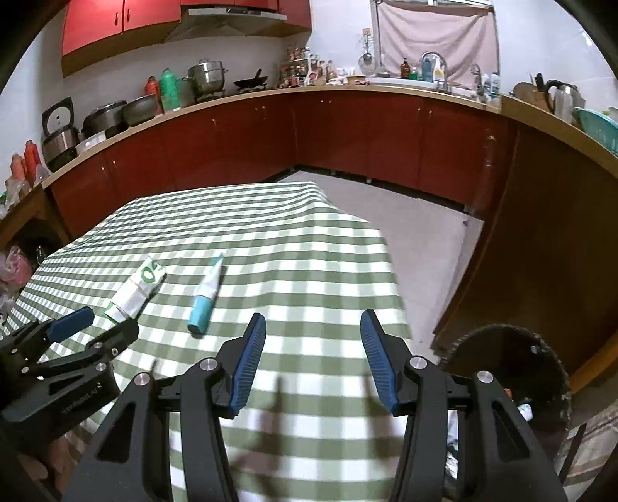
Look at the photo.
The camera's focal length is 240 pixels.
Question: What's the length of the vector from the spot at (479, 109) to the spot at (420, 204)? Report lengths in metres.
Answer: Approximately 0.771 metres.

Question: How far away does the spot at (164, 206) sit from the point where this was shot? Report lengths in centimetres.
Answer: Approximately 41.7 centimetres.

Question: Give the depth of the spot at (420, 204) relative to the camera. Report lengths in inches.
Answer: Approximately 57.3 inches.

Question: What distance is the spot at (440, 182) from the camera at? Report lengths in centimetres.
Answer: Approximately 133.1 centimetres.

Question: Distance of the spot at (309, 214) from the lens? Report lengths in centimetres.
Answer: Approximately 28.6 centimetres.

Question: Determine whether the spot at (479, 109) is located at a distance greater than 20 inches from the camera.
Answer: Yep.

